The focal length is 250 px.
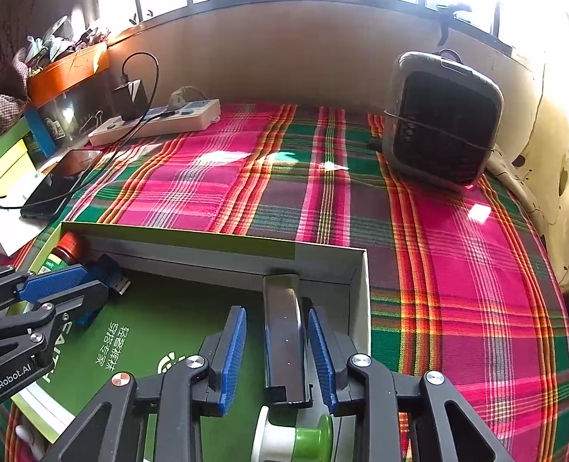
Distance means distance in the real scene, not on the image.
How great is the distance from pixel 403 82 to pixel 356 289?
0.616ft

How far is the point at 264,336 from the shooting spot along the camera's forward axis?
0.127 metres

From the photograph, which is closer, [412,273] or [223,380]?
[223,380]

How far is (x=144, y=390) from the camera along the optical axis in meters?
0.059

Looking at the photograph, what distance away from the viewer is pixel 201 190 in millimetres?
221

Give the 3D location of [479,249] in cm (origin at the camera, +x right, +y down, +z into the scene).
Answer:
(17.4, 1.2, 17.1)

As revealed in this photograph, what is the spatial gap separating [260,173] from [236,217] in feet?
0.204

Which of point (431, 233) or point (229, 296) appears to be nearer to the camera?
point (229, 296)

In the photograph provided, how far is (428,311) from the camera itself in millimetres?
136

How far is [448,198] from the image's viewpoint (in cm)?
21.9

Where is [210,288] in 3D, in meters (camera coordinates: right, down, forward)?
(-0.046, 0.036, 0.149)

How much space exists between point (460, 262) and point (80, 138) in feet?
2.295

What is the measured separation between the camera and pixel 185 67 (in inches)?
15.60

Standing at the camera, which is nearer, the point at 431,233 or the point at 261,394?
the point at 261,394

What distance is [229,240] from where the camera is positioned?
13.6cm

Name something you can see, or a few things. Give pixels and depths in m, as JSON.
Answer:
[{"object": "stapler", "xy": [285, 336], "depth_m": 0.118}, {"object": "pink-and-green plaid cloth", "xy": [458, 263], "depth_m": 0.161}, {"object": "grey rounded heater", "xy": [443, 121], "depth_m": 0.179}, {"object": "white power strip", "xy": [159, 123], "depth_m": 0.315}]

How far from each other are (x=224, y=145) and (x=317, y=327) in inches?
9.81

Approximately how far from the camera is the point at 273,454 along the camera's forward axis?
2.71 inches
